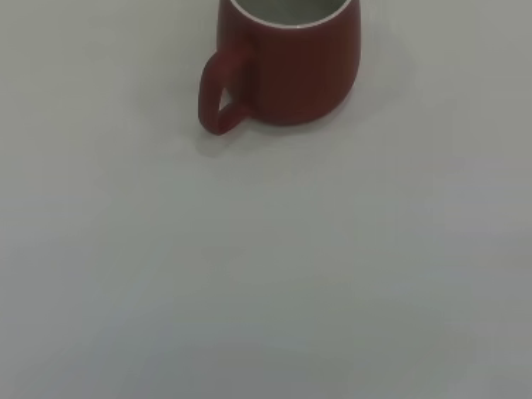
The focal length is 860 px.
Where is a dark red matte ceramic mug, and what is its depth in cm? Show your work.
Position in the image: (286, 58)
Edge pixels: (214, 54), (358, 54)
Size in the image = 358 − 214 = 144 px
Physical size ≈ 9.2 cm
Depth = focal length × physical size ÷ size in the image = 860 × 9.2 ÷ 144 = 54.9 cm
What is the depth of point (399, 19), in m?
0.605
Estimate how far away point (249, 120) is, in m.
0.566
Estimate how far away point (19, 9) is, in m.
0.608
